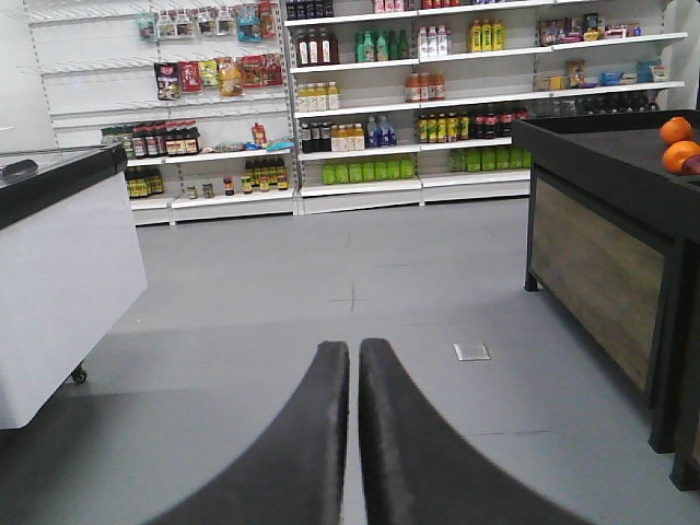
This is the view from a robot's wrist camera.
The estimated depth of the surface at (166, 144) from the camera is 3.9 metres.
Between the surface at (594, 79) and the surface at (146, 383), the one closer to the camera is the surface at (146, 383).
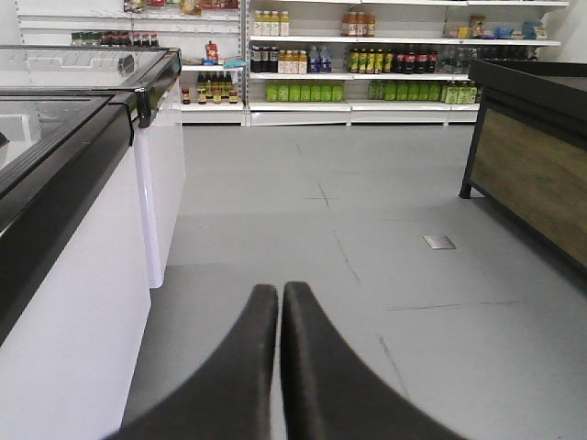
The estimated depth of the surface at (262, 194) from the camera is 2.5 metres.
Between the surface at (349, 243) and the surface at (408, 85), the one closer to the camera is the surface at (349, 243).
